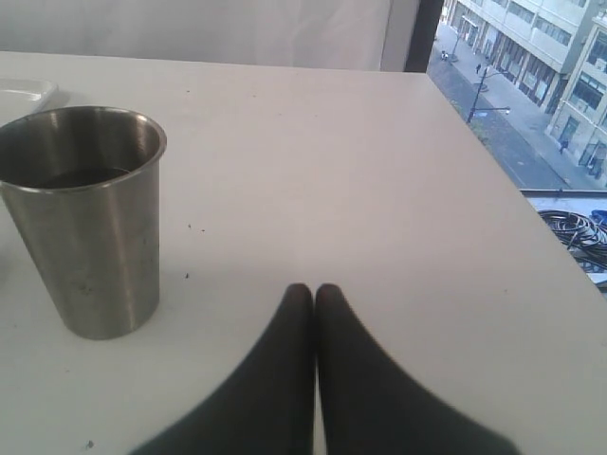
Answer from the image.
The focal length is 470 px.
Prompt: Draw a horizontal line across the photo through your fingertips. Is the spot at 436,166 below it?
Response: No.

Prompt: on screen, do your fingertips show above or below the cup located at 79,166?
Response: In the picture, the fingertips are below the cup located at 79,166.

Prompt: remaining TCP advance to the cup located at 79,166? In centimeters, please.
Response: The cup located at 79,166 is 18.9 centimeters ahead.

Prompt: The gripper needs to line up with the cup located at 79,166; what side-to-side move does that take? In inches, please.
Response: Should be 5.5 inches left.

